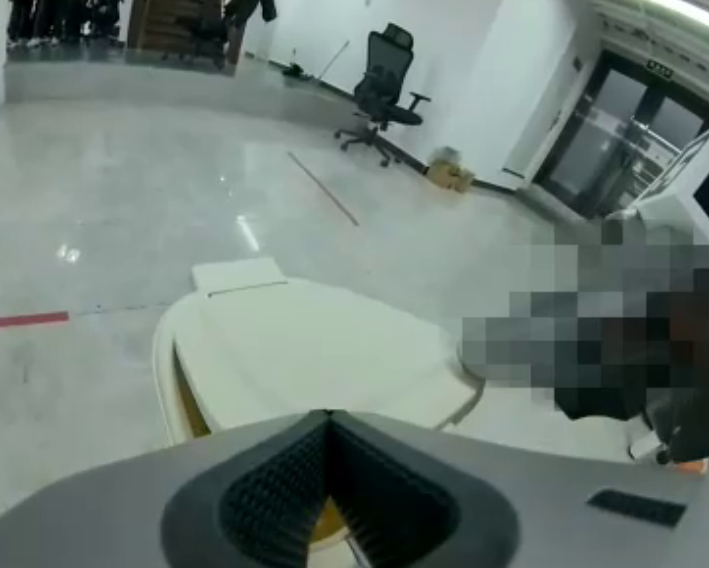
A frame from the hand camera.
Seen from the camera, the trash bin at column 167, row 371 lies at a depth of 0.21 m.
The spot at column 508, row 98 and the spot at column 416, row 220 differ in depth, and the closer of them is the spot at column 416, row 220.
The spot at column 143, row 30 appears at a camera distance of 2.37 m.
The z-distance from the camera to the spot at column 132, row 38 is 2.27 m.
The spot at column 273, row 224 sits 1.13 m from the camera.
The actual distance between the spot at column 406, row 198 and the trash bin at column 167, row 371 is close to 1.94 m.
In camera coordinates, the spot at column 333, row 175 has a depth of 1.80 m.
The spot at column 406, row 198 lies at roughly 1.96 m from the camera.
